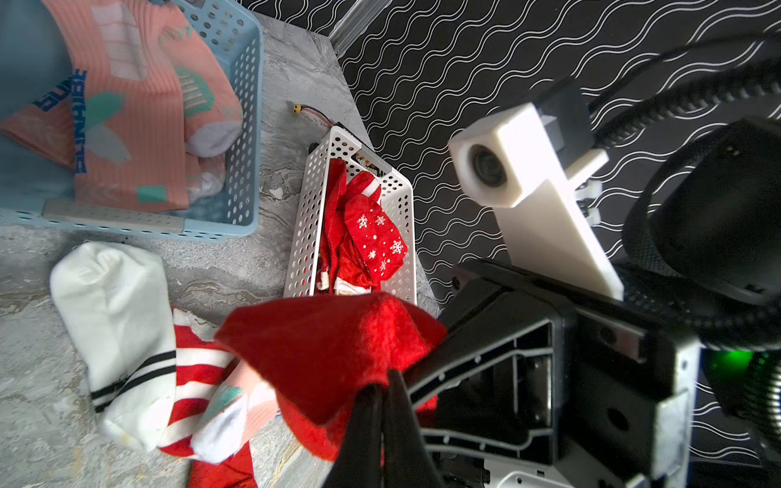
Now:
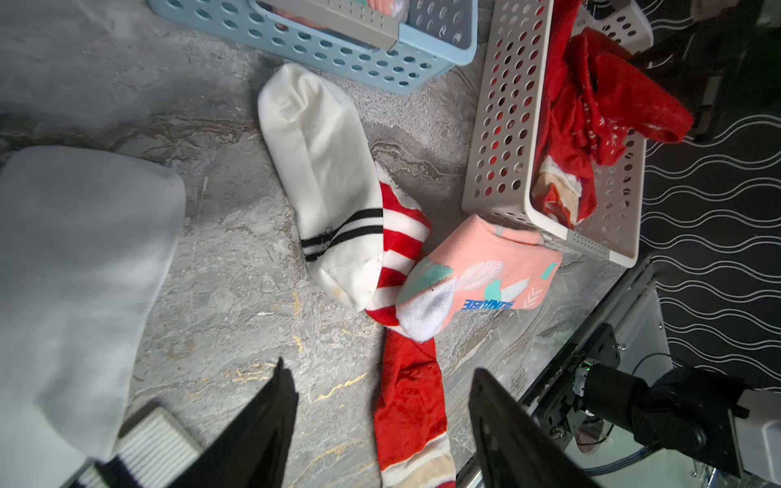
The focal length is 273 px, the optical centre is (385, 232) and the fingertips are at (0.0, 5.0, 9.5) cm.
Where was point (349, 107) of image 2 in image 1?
[153, 267]
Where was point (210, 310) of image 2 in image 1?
out of view
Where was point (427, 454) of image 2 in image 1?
out of view
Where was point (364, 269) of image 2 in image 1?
[150, 410]
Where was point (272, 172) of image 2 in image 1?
[63, 332]
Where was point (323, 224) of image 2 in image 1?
[118, 372]
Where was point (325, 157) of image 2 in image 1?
[124, 312]
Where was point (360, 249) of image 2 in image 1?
[147, 392]
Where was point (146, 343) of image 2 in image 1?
out of view
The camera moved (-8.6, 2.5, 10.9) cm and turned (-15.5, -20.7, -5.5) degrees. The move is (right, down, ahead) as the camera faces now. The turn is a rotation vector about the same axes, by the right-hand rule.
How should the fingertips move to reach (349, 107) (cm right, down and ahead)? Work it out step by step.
In image 1: (153, 267)
Lens distortion: small, but non-square pixels can throw off triangulation
Depth ~ 20.7 cm
Right of the camera ~ -2.7 cm
Down from the camera ~ -8.8 cm
Offset = (right, down, depth) - fingertips = (-2.7, -8.8, 20.7) - (0.0, 5.0, 9.5) = (-2.7, -13.8, 11.2) cm
Is that point where the fingertips would close? no
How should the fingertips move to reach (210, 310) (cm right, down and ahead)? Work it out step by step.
In image 1: out of view, so can't triangulate
Depth ~ 18.7 cm
Right of the camera ~ -12.0 cm
Down from the camera ~ 5.1 cm
Offset = (right, down, depth) - fingertips = (-12.0, 5.1, 18.7) - (0.0, 5.0, 9.5) = (-12.0, 0.1, 9.2) cm
Is that point where the fingertips would close? no
